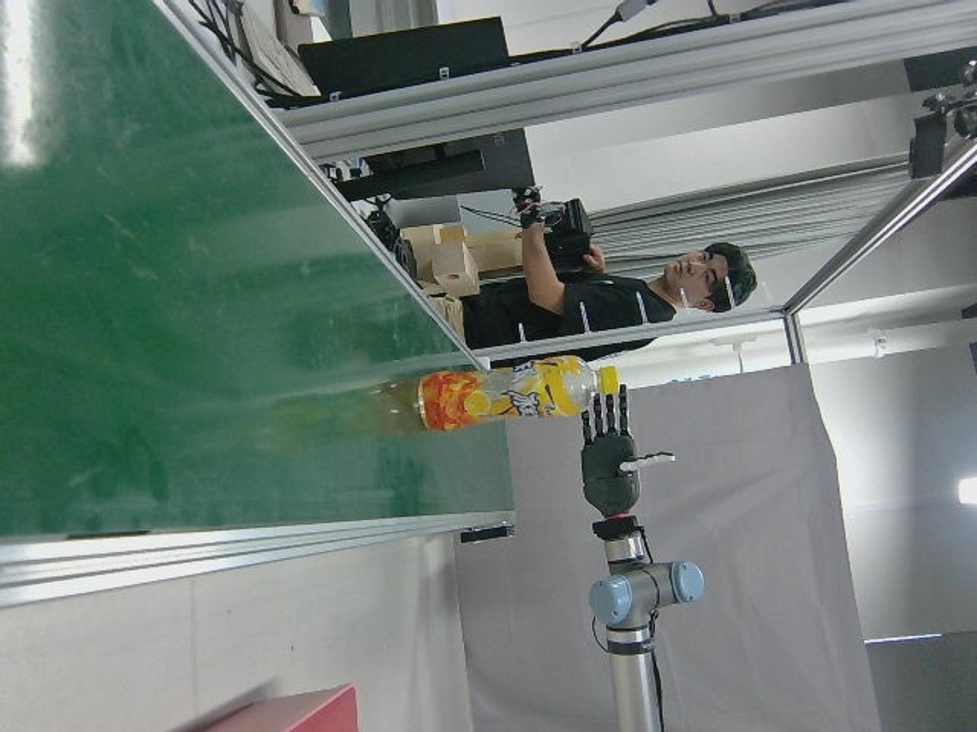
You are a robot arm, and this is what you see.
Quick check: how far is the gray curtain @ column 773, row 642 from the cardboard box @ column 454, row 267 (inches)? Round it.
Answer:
49 inches
